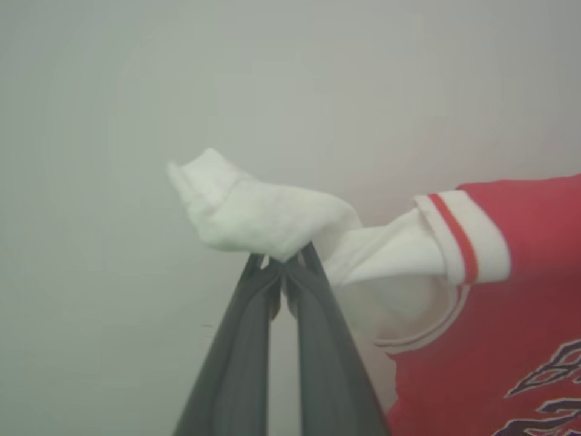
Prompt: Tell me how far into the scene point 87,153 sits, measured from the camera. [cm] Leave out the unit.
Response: 26.5

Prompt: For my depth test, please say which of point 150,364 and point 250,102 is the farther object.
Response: point 150,364

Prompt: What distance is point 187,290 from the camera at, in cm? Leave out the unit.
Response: 31.4

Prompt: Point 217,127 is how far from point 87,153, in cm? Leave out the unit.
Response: 12.3

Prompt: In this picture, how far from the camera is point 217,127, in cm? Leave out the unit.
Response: 25.6

